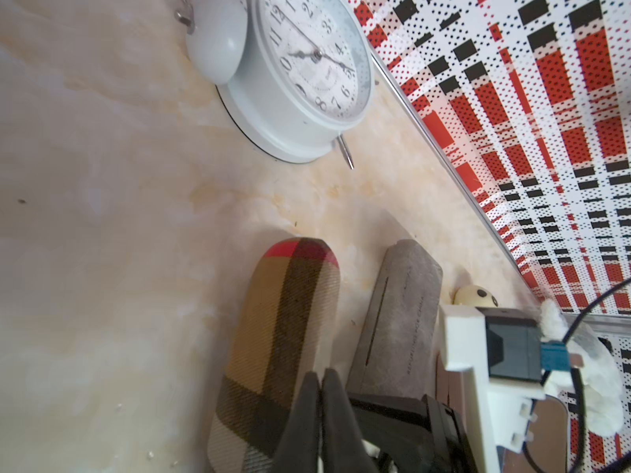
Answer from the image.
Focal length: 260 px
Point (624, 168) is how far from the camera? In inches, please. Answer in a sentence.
Measured from the camera, point (624, 168) is 14.4in away.

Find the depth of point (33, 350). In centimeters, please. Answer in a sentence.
Relative to the camera, point (33, 350) sits at a depth of 11.7cm.

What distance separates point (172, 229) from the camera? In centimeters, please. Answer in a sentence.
From where the picture was taken, point (172, 229) is about 15.5cm away.

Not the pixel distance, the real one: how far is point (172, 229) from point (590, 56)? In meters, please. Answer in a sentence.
The direct distance between point (172, 229) and point (590, 56) works out to 0.437m.

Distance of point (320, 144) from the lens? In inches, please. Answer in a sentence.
The depth of point (320, 144) is 7.9in.

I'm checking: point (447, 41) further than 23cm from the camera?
yes

